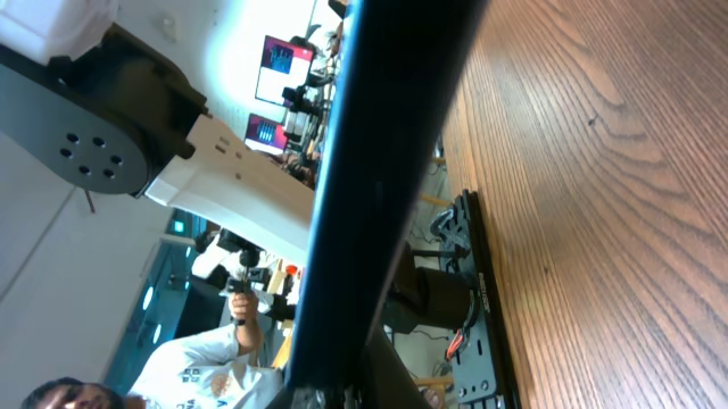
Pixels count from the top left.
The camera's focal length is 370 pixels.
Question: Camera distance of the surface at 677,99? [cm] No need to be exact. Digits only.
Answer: 27

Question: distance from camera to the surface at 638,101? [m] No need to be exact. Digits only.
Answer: 0.30

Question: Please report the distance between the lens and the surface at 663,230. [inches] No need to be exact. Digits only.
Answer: 10

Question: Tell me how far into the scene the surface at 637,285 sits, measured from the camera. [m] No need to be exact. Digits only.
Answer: 0.26

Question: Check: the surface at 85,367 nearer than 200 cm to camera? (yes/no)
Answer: No

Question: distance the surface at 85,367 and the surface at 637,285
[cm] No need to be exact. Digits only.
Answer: 492

